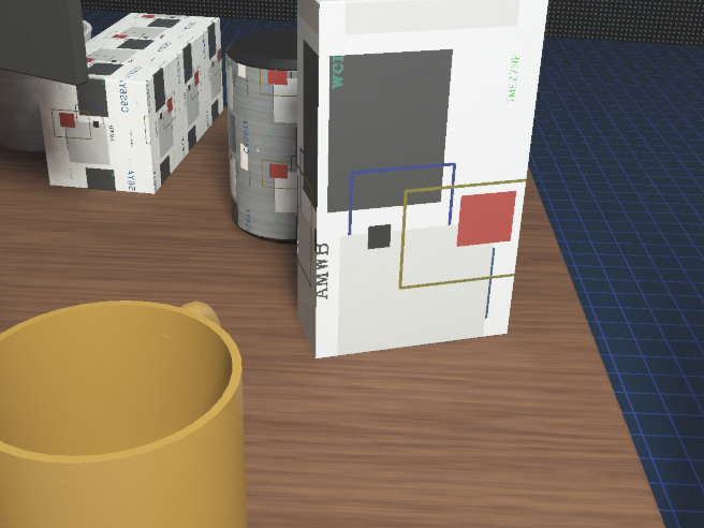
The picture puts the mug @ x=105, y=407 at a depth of 34.5 centimetres.
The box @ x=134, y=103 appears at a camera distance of 57.6 centimetres.
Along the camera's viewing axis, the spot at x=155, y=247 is 53.9 centimetres out.
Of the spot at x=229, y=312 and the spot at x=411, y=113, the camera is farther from the spot at x=229, y=312.
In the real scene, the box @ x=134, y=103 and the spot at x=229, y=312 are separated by 17.5 centimetres, point to point.
